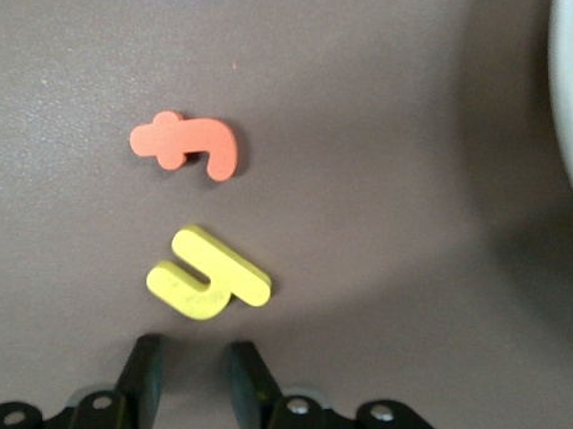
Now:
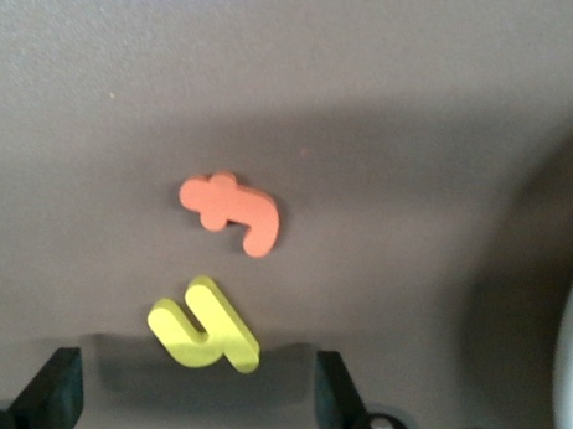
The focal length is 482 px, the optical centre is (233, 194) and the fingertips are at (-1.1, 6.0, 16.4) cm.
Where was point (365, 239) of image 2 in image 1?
[327, 128]
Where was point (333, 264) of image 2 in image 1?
[306, 164]
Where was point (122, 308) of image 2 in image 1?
[125, 285]
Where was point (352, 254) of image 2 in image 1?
[322, 147]
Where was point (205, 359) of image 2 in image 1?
[216, 306]
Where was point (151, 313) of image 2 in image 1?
[148, 275]
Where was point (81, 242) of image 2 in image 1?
[64, 232]
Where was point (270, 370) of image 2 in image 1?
[289, 297]
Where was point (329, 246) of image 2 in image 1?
[295, 147]
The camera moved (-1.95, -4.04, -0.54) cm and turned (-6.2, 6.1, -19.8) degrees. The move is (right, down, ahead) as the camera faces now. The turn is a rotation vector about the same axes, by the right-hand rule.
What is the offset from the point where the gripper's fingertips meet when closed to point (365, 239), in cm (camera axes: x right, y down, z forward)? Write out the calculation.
In image 1: (327, 128)
Lens distortion: small
With the camera's turn undone = (327, 128) rotated by (6.2, -6.1, 19.8) degrees = (302, 104)
Shift in y = 104 − 239 = -135 px
Pixels from centre = 104 − 194 = -90 px
Depth = (focal length × move down − pixels from centre × move ahead) ÷ shift = (482 × (-4.04) − (-90) × (-0.54)) ÷ (-135) = (-1947.28 − 48.6) ÷ (-135) = -1995.88 ÷ (-135) = 14.8 cm
Right of the camera = (x − centre x) × depth ÷ focal length = (365 − 233) × 14.8 ÷ 482 = 4.1 cm
Down from the camera = (y − centre y) × depth ÷ focal length = (239 − 194) × 14.8 ÷ 482 = 1.4 cm
Offset = (right, down, depth) − fingertips = (4.1, 1.4, 14.8) − (-1.1, 6.0, 16.4) = (5.2, -4.6, -1.6) cm
Would closing now pinch that exact spot? no
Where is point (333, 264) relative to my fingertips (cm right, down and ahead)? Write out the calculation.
In image 1: (306, 164)
Lens distortion: small
With the camera's turn undone = (306, 164) rotated by (6.2, -6.1, 19.8) degrees = (270, 131)
Shift in y = 131 − 264 = -133 px
Pixels from centre = 131 − 194 = -63 px
Depth = (focal length × move down − pixels from centre × move ahead) ÷ shift = (482 × (-4.04) − (-63) × (-0.54)) ÷ (-133) = (-1947.28 − 34.02) ÷ (-133) = -1981.3 ÷ (-133) = 14.9 cm
Right of the camera = (x − centre x) × depth ÷ focal length = (333 − 233) × 14.9 ÷ 482 = 3.1 cm
Down from the camera = (y − centre y) × depth ÷ focal length = (264 − 194) × 14.9 ÷ 482 = 2.2 cm
Offset = (right, down, depth) − fingertips = (3.1, 2.2, 14.9) − (-1.1, 6.0, 16.4) = (4.2, -3.8, -1.5) cm
Would closing now pinch that exact spot? no
